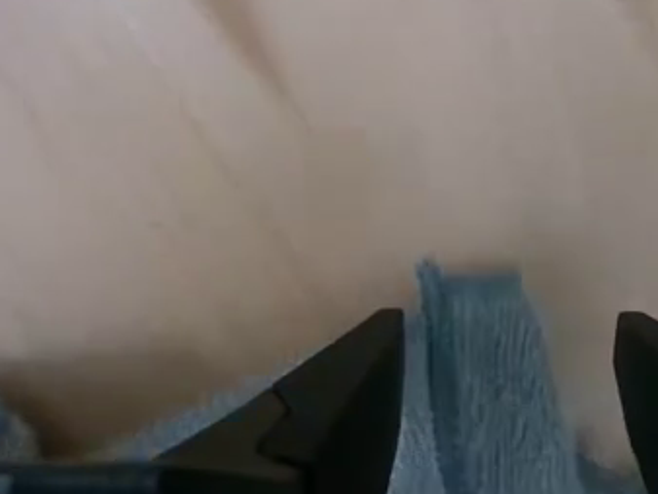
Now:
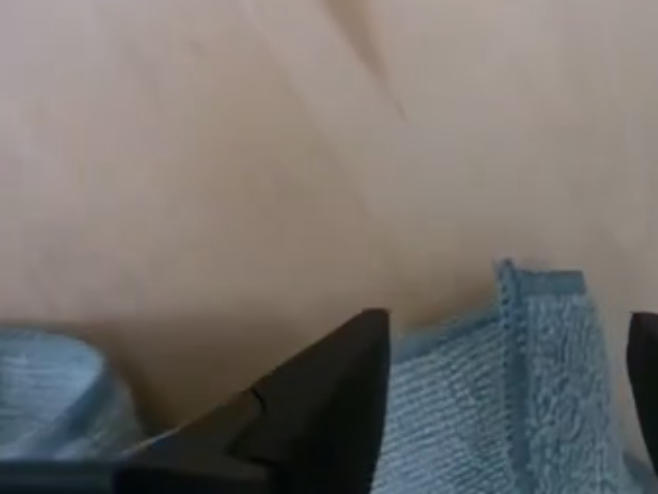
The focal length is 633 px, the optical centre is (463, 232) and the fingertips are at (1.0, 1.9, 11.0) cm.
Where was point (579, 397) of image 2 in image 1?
[518, 404]
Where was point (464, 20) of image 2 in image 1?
[362, 11]
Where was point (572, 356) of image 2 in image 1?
[507, 361]
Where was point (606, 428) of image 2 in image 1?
[553, 435]
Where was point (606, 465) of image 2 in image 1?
[555, 474]
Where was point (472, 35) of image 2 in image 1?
[372, 27]
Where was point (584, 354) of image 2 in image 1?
[522, 359]
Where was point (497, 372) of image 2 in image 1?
[421, 382]
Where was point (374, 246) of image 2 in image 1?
[280, 259]
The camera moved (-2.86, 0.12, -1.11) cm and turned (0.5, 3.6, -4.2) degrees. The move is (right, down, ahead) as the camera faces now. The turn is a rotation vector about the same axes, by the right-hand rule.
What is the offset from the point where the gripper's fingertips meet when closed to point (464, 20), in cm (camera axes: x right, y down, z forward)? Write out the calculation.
Same point in image 1: (362, 11)
Lens distortion: small
With the camera's turn undone = (362, 11) rotated by (-0.5, -3.6, 4.2) degrees = (338, 6)
Disparity in x = 338 - 464 = -126 px
Pixels from centre = 338 - 463 = -125 px
Depth = (focal length * move right - pixels from centre * move ahead) / disparity = (633 * (-2.86) - (-125) * (-1.11)) / (-126) = (-1810.38 - 138.75) / (-126) = -1949.13 / (-126) = 15.5 cm
Right of the camera = (x - centre x) * depth / focal length = (464 - 463) * 15.5 / 633 = 0.0 cm
Down from the camera = (y - centre y) * depth / focal length = (20 - 232) * 15.5 / 633 = -5.2 cm
From the fingertips = (right, down, depth) - fingertips = (0.0, -5.2, 15.5) - (1.0, 1.9, 11.0) = (-1.0, -7.1, 4.5) cm
Between the fingers? no
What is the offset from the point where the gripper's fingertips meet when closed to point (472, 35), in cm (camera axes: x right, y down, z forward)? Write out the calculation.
Same point in image 1: (372, 27)
Lens distortion: small
With the camera's turn undone = (372, 27) rotated by (-0.5, -3.6, 4.2) degrees = (347, 23)
Disparity in x = 347 - 472 = -125 px
Pixels from centre = 347 - 463 = -116 px
Depth = (focal length * move right - pixels from centre * move ahead) / disparity = (633 * (-2.86) - (-116) * (-1.11)) / (-125) = (-1810.38 - 128.76) / (-125) = -1939.14 / (-125) = 15.5 cm
Right of the camera = (x - centre x) * depth / focal length = (472 - 463) * 15.5 / 633 = 0.2 cm
Down from the camera = (y - centre y) * depth / focal length = (35 - 232) * 15.5 / 633 = -4.8 cm
From the fingertips = (right, down, depth) - fingertips = (0.2, -4.8, 15.5) - (1.0, 1.9, 11.0) = (-0.8, -6.7, 4.5) cm
Between the fingers? no
